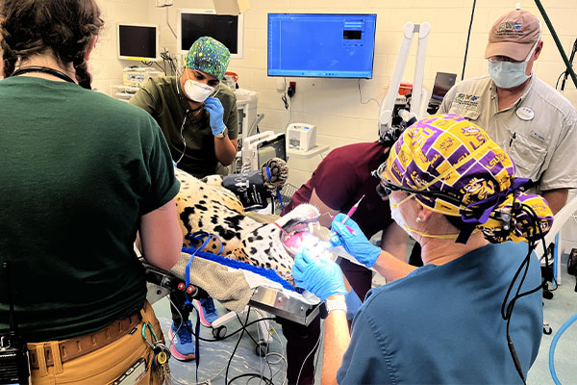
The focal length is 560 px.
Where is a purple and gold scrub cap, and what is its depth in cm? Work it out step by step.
Position in the image: (467, 178)
Edges: (402, 136), (546, 232)
Apparent span = √((546 - 402)² + (232 - 136)²) = 173 px
Physical span ≈ 33.2 cm
Distance from the camera = focal length · physical span / apparent span = 560 · 33.2 / 173 = 107.5 cm
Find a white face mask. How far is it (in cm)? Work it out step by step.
Position in the image: (510, 71)
Edges: (492, 80), (539, 39)
Apparent span = √((539 - 492)² + (80 - 39)²) = 62 px
Physical span ≈ 20.7 cm
Distance from the camera = focal length · physical span / apparent span = 560 · 20.7 / 62 = 187.0 cm
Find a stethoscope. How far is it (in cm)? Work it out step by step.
Position in the image: (186, 116)
Edges: (177, 164), (178, 79)
Apparent span = √((178 - 177)² + (164 - 79)²) = 85 px
Physical span ≈ 30.7 cm
Distance from the camera = focal length · physical span / apparent span = 560 · 30.7 / 85 = 202.3 cm
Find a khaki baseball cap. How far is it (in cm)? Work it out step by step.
Position in the image: (514, 36)
Edges: (485, 57), (537, 18)
Apparent span = √((537 - 485)² + (57 - 18)²) = 65 px
Physical span ≈ 20.9 cm
Distance from the camera = focal length · physical span / apparent span = 560 · 20.9 / 65 = 180.1 cm
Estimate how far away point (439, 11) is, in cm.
285.2
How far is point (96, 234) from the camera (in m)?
1.12
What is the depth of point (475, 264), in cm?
106.8
